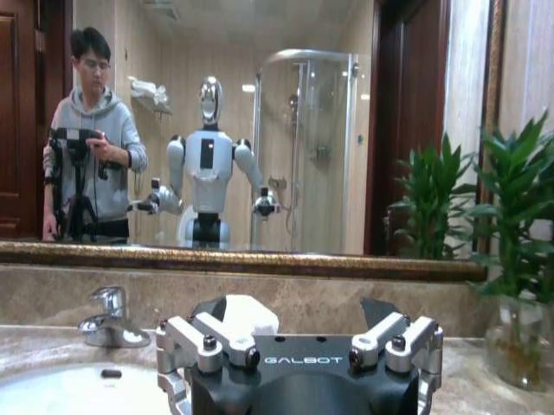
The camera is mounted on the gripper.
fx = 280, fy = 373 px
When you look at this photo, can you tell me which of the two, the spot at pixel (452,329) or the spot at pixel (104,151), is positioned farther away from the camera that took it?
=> the spot at pixel (104,151)
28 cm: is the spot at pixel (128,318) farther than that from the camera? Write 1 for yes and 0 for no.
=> 1
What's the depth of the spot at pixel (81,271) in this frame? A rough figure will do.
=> about 66 cm
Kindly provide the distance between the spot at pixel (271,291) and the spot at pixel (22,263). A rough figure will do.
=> about 59 cm
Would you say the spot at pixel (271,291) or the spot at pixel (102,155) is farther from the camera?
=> the spot at pixel (102,155)
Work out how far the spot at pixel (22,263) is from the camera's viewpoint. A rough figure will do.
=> about 66 cm
